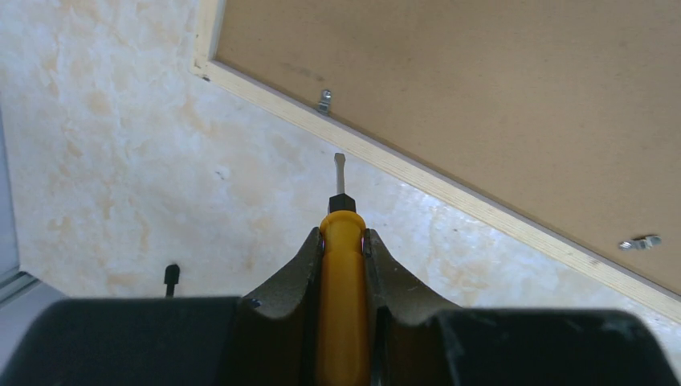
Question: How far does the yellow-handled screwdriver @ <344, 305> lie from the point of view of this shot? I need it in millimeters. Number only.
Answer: 98

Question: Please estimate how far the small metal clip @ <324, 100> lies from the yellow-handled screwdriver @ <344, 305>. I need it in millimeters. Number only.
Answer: 187

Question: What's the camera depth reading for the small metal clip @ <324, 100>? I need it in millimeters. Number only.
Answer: 255

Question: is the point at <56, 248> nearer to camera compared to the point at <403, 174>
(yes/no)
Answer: No.

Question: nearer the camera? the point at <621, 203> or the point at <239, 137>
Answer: point at <621, 203>

